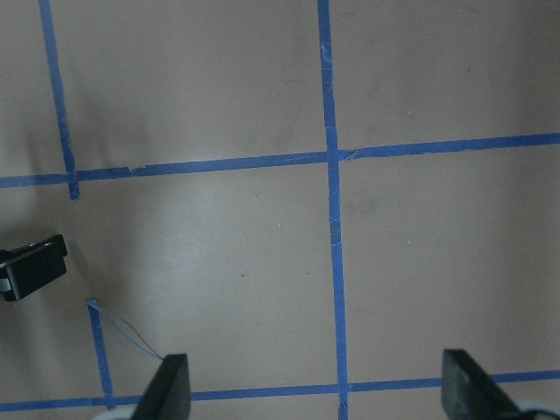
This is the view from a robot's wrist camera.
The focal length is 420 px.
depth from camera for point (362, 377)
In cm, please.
43 centimetres

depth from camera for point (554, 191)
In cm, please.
39 centimetres

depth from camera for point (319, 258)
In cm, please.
41 centimetres

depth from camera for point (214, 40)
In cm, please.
37 centimetres

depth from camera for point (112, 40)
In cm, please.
37 centimetres

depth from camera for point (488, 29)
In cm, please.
36 centimetres

